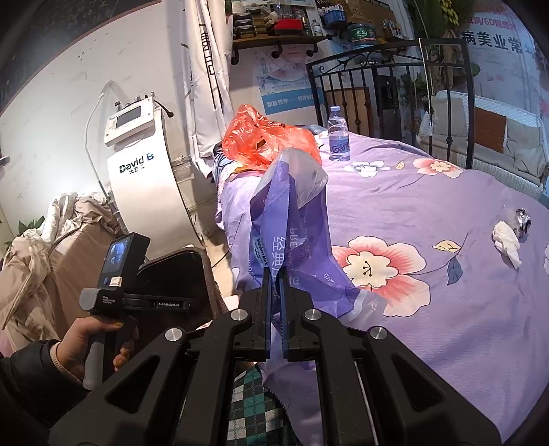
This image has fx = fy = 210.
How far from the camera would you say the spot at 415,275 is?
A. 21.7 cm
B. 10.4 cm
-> A. 21.7 cm
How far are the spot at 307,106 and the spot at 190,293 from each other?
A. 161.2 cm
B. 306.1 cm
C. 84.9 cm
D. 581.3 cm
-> A. 161.2 cm
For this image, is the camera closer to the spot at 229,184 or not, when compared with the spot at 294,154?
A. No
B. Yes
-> A. No
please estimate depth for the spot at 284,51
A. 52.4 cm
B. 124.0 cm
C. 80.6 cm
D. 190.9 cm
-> B. 124.0 cm
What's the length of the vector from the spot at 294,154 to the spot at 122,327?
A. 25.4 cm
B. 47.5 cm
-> A. 25.4 cm
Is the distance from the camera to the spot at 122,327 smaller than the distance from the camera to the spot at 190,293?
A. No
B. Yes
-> B. Yes
